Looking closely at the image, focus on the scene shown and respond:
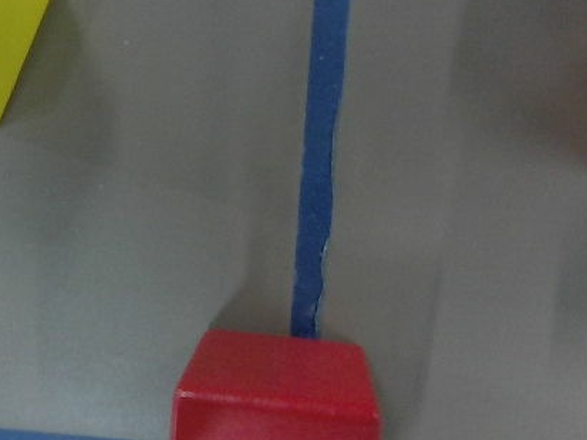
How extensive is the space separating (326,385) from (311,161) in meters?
0.065

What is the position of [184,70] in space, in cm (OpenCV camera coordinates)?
(-3.1, -4.3, 18.9)

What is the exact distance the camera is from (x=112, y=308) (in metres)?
0.200

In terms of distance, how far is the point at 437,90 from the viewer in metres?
0.188

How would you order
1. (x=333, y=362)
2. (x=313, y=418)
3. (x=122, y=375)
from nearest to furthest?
(x=313, y=418)
(x=333, y=362)
(x=122, y=375)

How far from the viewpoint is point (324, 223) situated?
0.194 m

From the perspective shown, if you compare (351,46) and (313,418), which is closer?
(313,418)

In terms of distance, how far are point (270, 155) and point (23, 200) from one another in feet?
0.251

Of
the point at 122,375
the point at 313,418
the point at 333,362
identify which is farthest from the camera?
the point at 122,375

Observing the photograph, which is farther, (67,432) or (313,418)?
(67,432)

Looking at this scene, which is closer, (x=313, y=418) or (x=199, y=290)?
(x=313, y=418)

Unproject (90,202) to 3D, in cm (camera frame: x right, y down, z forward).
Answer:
(-6.1, -0.5, 19.6)

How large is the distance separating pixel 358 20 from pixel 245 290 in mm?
84

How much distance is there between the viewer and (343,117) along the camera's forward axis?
0.622 ft

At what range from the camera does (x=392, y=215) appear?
0.633 ft

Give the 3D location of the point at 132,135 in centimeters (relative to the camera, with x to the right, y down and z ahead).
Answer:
(-4.7, -2.5, 19.2)

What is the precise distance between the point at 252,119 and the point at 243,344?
0.065 m

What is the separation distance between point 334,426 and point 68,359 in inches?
3.74

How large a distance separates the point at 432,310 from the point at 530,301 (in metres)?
0.028

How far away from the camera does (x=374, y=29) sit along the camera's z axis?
0.610 ft

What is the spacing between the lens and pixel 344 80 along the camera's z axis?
188 mm

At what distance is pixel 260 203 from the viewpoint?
19.4 centimetres

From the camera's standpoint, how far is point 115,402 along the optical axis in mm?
205
